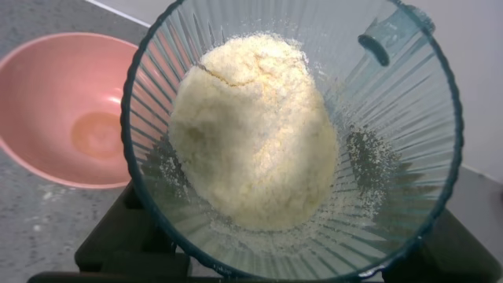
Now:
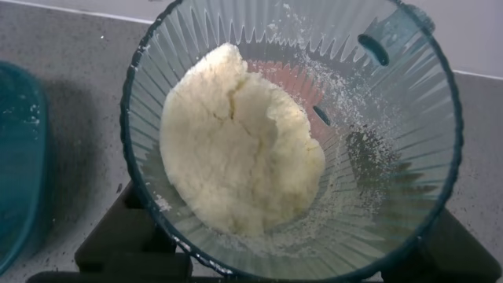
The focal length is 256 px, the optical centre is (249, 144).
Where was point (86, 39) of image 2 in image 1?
out of view
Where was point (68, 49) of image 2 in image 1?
out of view
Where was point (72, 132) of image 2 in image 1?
out of view
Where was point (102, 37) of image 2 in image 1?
out of view
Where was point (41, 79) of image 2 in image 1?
out of view
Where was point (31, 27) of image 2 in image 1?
out of view
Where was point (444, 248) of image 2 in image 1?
on the gripper
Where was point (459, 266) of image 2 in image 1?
on the gripper
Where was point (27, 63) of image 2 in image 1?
out of view
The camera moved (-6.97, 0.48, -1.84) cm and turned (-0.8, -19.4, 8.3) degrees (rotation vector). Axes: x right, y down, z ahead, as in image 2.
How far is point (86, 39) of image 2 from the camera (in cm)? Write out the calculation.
Match in image 1: out of view, so can't triangulate
Depth ≈ 35.6 cm
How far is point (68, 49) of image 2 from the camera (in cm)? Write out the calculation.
Match in image 1: out of view, so can't triangulate
Depth ≈ 34.5 cm
